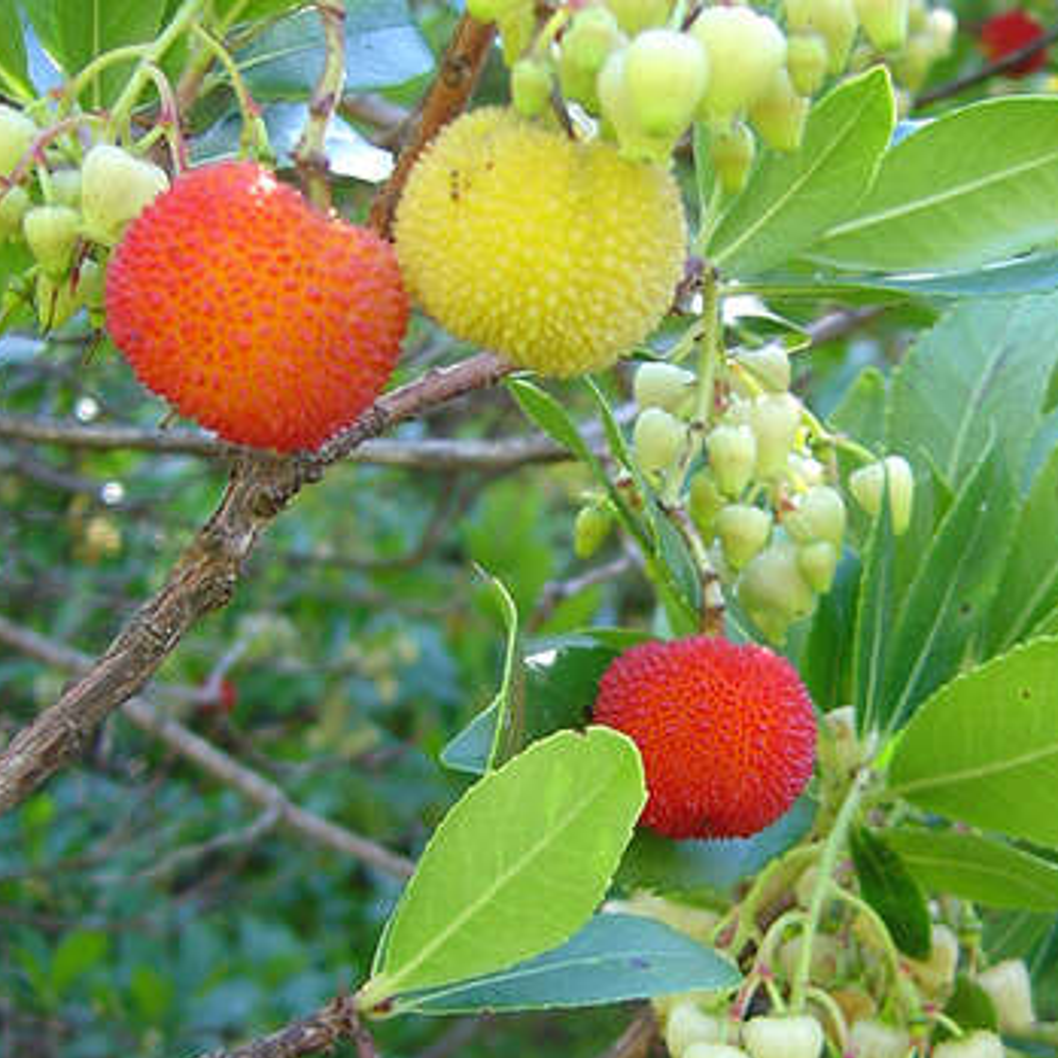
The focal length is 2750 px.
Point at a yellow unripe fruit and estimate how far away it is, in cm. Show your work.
Location: (539, 244)
Endpoints: (405, 190), (673, 296)
Size in pixels = sqrt((673 - 405)^2 + (296 - 190)^2) = 288 px
Real size ≈ 2.1 cm
Depth = focal length * real size / size in pixels = 2750 * 2.1 / 288 = 20.1 cm
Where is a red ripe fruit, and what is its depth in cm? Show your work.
Location: (256, 308)
Endpoints: (126, 235), (381, 384)
Size in pixels = sqrt((381 - 126)^2 + (384 - 235)^2) = 295 px
Real size ≈ 2.1 cm
Depth = focal length * real size / size in pixels = 2750 * 2.1 / 295 = 19.6 cm
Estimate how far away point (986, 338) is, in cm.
29.5
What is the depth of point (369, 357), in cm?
20.1
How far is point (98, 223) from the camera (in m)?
0.20
